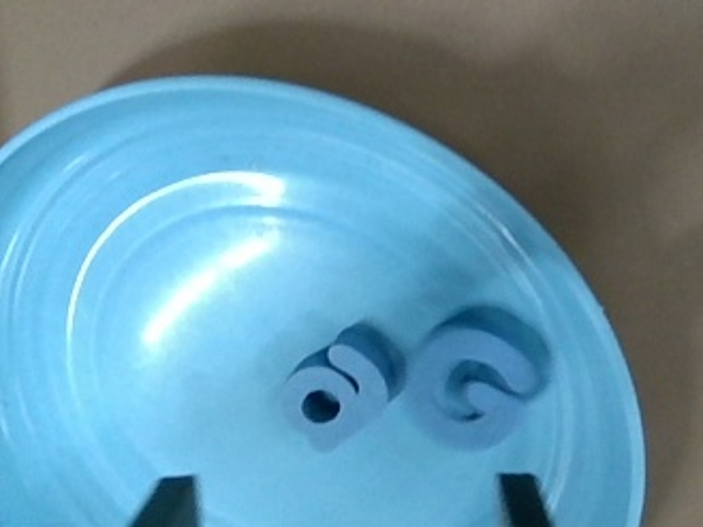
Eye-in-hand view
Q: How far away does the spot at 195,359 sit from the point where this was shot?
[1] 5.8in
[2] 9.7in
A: 2
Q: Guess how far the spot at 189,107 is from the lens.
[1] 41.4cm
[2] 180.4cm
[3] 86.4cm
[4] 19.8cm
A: 4
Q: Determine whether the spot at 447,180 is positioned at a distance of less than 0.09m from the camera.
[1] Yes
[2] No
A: 2
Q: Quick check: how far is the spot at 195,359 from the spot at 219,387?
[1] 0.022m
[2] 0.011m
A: 2
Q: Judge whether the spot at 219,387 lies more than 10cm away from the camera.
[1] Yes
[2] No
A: 1
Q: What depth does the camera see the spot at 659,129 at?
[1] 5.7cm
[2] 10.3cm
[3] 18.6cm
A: 3
